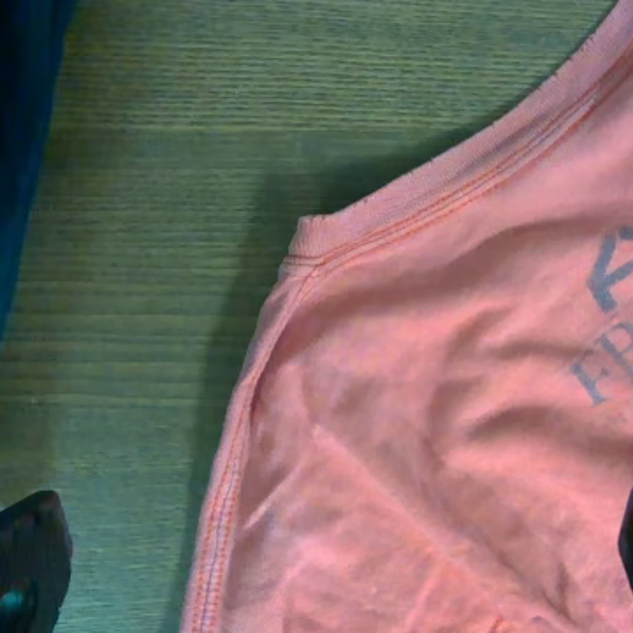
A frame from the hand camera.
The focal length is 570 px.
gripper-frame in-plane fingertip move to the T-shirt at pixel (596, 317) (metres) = right by 0.101, then down by 0.030
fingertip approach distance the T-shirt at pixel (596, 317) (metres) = 0.138
